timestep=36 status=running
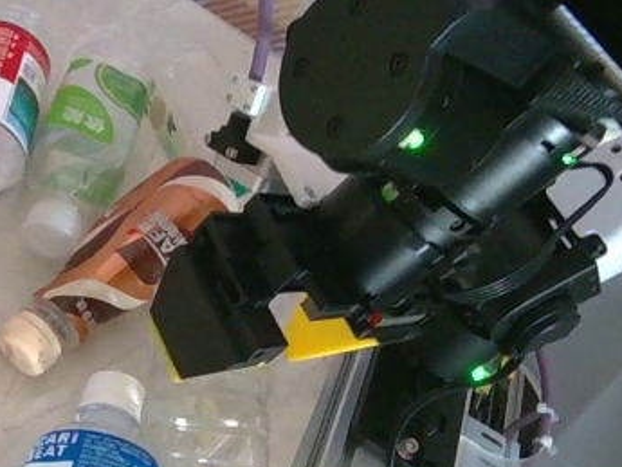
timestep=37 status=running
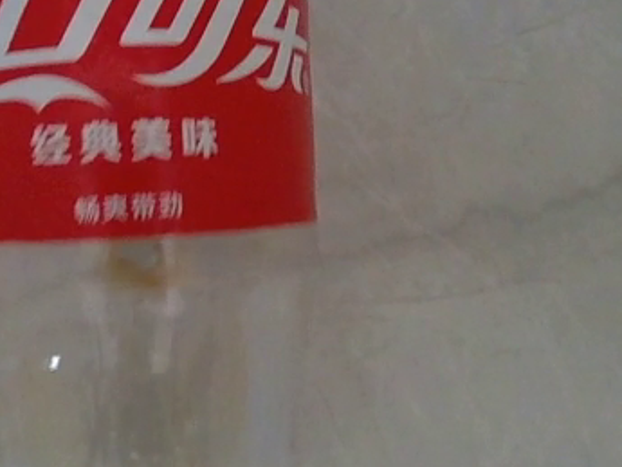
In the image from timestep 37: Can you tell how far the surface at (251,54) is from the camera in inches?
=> Approximately 3.7 inches.
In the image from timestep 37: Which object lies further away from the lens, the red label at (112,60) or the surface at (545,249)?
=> The surface at (545,249) sits farther back.
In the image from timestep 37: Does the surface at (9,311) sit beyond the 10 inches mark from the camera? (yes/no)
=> no
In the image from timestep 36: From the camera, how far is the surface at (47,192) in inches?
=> It's roughly 15.3 inches from the lens.
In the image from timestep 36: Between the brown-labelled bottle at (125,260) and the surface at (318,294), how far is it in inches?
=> 5.5 inches or so.
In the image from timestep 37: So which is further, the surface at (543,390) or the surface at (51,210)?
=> The surface at (543,390) lies farther out.
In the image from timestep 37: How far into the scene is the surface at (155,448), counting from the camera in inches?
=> 5.8 inches.
